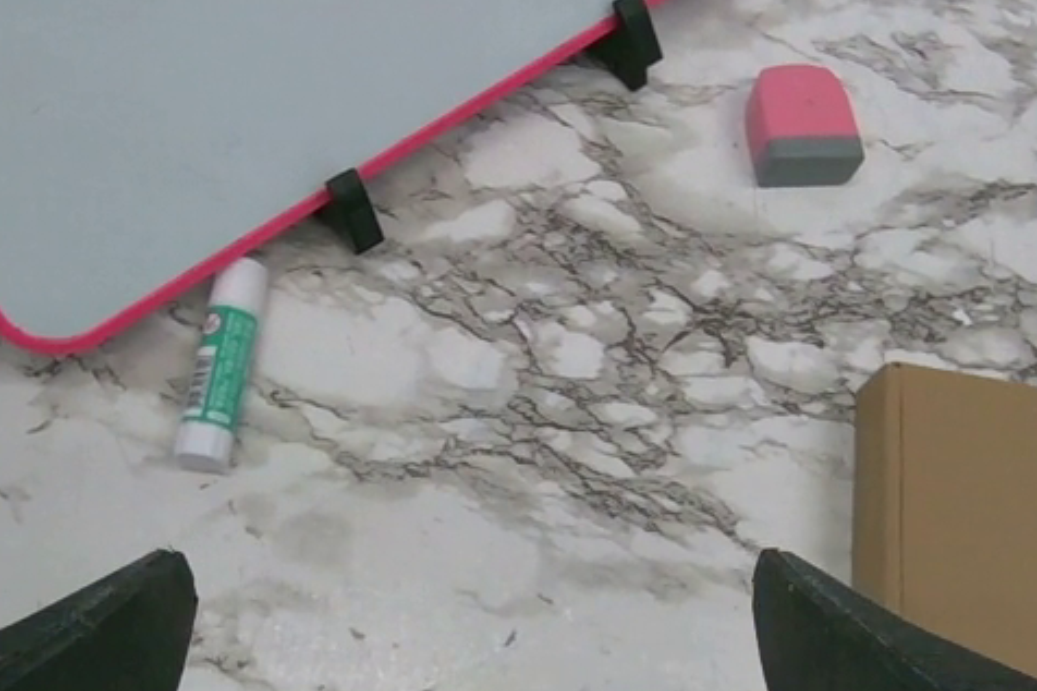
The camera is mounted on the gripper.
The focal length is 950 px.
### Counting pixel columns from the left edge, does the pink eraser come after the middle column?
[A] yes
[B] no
A

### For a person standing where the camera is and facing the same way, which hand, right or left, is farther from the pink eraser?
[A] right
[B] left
B

